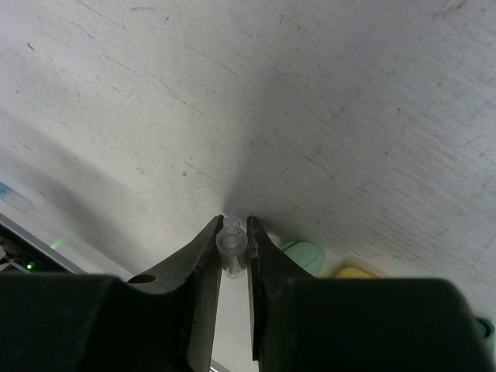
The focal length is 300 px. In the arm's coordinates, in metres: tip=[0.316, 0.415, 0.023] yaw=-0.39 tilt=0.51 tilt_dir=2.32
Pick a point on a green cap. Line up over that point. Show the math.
Green cap: at (302, 253)
Where the gripper would land: (235, 223)
Error right in the image ≈ 0.035 m
Error up in the image ≈ -0.005 m
Image right, in the arm's axes = (cos(yaw), sin(yaw)) = (cos(-0.39), sin(-0.39)) = (0.925, -0.380)
Image up, in the arm's axes = (-sin(yaw), cos(yaw)) = (0.380, 0.925)
Move = error right × image right + error up × image up = 0.035 × (0.925, -0.380) + (-0.005) × (0.380, 0.925) = (0.030, -0.018) m
Goal = tip + move = (0.316, 0.415) + (0.030, -0.018) = (0.346, 0.397) m
Distance to move = √(0.030² + (-0.018)²) = 0.035 m
Already lined up (within 0.02 m)? 0.035 ≥ 0.02, so no
